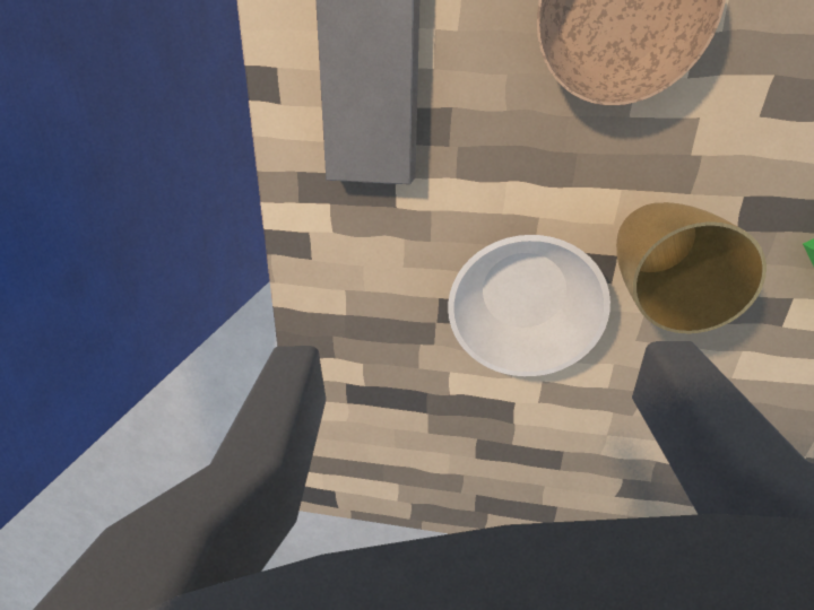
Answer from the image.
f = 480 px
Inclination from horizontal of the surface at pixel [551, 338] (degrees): 57°
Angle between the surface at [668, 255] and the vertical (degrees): 90°
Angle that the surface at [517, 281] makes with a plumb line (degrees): 90°
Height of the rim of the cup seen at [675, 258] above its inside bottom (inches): 2.9 inches
